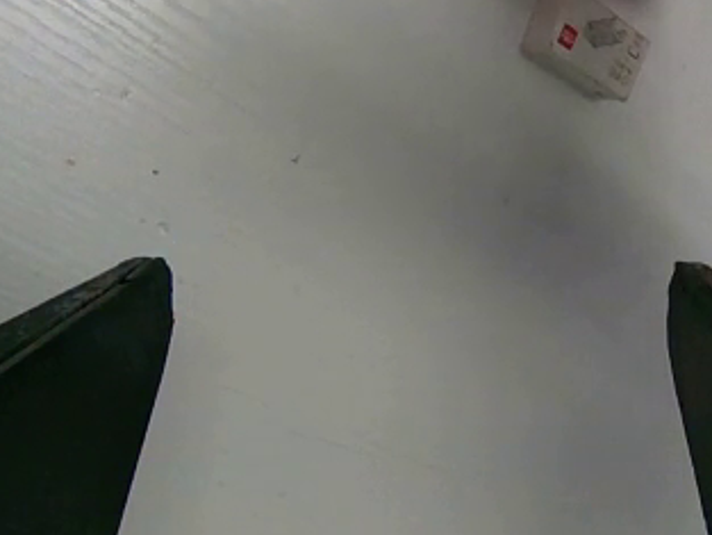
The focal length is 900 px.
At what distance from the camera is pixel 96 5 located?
25.8cm

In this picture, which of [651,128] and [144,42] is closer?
[144,42]

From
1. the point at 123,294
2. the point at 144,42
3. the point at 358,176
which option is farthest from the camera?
the point at 358,176

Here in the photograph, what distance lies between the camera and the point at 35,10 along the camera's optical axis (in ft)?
0.82

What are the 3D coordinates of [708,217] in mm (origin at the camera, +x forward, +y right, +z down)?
(436, 178, -25)

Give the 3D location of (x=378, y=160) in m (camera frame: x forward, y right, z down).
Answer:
(0.322, 0.009, -0.039)

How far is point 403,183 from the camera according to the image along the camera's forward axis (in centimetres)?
33.0

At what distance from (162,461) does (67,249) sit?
0.08m

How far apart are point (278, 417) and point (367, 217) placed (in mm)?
77

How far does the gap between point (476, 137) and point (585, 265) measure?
0.09 metres

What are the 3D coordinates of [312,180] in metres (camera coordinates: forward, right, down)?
(0.309, -0.014, -0.030)

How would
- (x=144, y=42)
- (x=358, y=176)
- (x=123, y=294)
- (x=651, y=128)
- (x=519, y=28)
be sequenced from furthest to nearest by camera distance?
(x=651, y=128), (x=519, y=28), (x=358, y=176), (x=144, y=42), (x=123, y=294)

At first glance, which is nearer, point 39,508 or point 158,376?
point 39,508

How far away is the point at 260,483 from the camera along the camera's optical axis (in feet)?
1.07

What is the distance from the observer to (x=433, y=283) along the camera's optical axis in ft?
1.14

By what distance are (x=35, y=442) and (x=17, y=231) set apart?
16.7cm

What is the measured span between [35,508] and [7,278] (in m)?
0.17

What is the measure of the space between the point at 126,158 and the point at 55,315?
0.16 metres

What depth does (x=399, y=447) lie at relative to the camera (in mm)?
357

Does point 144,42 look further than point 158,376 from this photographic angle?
Yes

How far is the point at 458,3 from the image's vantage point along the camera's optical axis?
32.5cm

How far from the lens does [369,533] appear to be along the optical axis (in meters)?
0.36

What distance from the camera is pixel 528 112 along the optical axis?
1.167 feet
